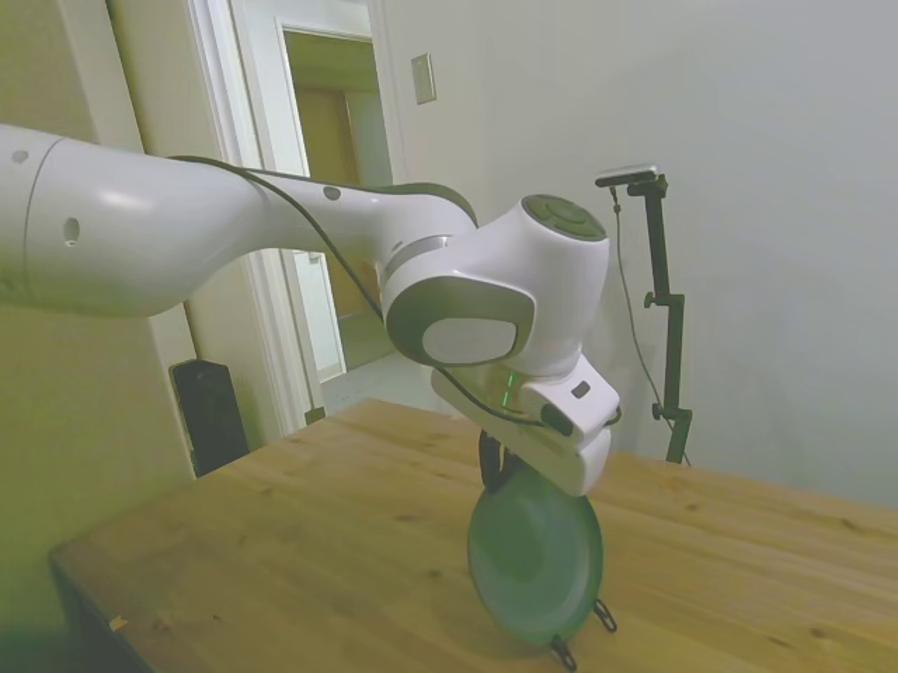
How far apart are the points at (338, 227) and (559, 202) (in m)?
0.183
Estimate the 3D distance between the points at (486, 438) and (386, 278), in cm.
23.8
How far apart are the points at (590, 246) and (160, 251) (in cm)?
28.4
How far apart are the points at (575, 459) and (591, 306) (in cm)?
14.5
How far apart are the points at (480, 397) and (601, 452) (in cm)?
12.9
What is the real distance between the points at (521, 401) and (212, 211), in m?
0.284
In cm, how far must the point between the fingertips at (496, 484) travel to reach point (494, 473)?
2.0
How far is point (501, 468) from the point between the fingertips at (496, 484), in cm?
4.9
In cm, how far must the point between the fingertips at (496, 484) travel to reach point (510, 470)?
5.8
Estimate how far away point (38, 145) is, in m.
0.317
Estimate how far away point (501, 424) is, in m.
0.548
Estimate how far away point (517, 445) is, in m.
0.544
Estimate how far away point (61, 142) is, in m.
0.329
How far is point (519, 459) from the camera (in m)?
0.563
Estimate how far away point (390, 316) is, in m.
0.407
